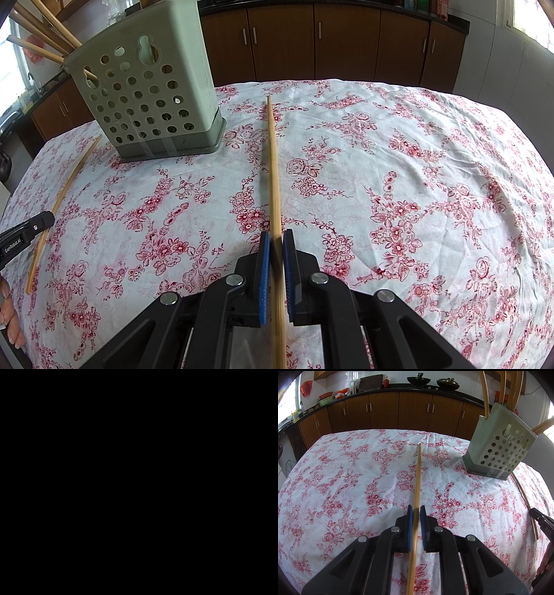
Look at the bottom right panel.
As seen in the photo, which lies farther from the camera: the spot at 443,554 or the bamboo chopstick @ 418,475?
The bamboo chopstick @ 418,475

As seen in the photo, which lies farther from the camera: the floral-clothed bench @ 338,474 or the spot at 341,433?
The spot at 341,433

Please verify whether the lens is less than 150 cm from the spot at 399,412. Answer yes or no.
Yes

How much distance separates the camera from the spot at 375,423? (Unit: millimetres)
About 1143 mm

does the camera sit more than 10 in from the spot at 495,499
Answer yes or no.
No

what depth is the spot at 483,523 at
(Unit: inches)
About 4.8 in

